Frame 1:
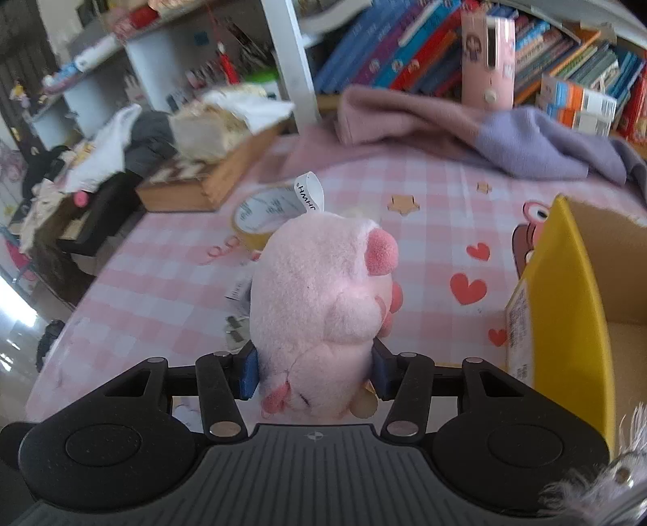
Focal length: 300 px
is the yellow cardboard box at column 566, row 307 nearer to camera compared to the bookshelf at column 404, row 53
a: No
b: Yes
b
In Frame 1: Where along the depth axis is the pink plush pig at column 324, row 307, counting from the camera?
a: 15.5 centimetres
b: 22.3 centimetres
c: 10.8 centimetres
c
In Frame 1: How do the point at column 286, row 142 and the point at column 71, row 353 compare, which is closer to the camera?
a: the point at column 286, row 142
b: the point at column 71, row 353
b
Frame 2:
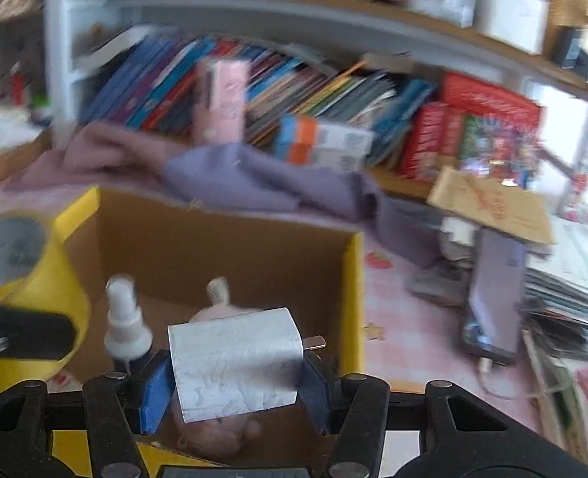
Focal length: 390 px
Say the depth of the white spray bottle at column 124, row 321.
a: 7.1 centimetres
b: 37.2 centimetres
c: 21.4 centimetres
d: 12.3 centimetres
c
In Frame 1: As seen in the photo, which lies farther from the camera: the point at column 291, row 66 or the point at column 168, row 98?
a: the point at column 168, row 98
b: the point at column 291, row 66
a
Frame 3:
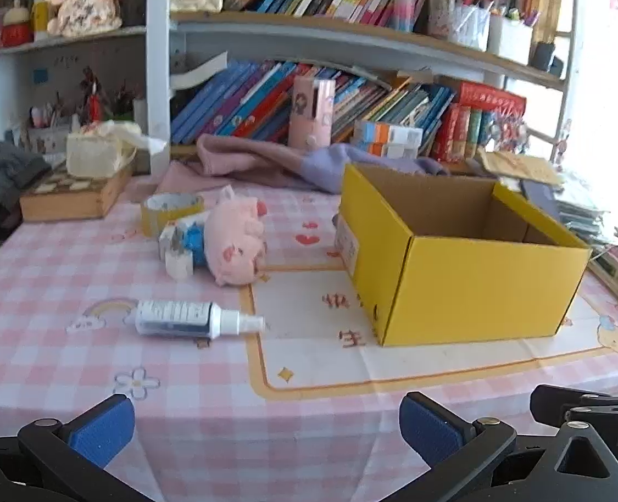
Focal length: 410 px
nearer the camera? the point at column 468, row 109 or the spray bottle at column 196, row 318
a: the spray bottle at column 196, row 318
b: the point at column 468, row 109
a
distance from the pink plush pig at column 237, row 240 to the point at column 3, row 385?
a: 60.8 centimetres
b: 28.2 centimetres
b
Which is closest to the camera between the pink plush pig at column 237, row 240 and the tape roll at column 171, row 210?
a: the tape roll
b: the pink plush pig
b
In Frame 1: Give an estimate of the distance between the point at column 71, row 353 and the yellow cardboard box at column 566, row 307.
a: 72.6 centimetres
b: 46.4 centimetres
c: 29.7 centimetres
b
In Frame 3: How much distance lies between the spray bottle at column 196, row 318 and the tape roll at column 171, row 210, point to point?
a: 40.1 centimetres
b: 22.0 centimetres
b
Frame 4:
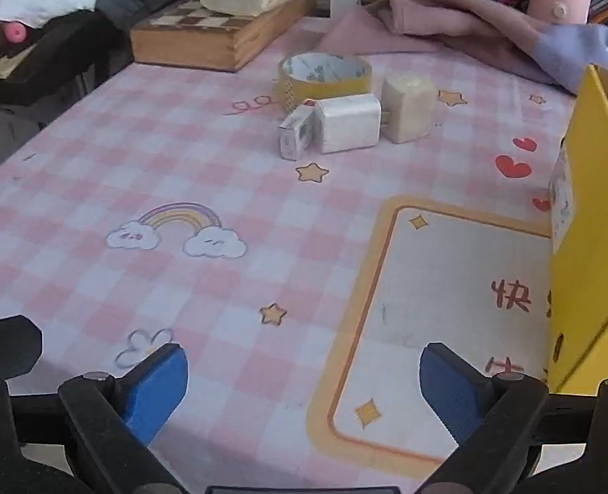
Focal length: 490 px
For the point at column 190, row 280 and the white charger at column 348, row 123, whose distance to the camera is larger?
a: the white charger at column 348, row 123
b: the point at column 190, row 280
a
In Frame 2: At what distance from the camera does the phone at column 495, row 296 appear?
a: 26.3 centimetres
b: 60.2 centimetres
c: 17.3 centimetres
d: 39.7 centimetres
d
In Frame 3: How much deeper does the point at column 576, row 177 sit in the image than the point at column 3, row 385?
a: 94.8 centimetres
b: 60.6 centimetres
b
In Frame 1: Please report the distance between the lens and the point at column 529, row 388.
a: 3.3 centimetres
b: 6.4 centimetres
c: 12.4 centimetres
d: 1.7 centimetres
b
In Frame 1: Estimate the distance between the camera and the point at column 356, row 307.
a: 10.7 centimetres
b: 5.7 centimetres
a
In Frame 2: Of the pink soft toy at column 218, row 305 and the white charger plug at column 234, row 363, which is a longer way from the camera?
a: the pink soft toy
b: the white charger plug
a
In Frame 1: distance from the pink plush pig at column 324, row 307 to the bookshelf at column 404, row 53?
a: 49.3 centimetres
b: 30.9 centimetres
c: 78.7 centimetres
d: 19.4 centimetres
a
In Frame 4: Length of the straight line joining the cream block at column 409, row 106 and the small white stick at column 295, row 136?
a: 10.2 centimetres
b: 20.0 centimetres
a
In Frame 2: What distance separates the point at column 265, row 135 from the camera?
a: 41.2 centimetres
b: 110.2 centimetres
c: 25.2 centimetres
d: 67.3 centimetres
d
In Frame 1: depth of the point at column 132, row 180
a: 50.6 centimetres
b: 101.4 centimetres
a
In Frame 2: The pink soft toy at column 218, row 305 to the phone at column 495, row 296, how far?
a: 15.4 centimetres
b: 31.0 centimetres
b
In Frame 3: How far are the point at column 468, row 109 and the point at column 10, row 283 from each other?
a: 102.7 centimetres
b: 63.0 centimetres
a
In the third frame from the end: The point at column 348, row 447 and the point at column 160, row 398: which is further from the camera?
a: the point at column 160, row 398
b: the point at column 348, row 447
a
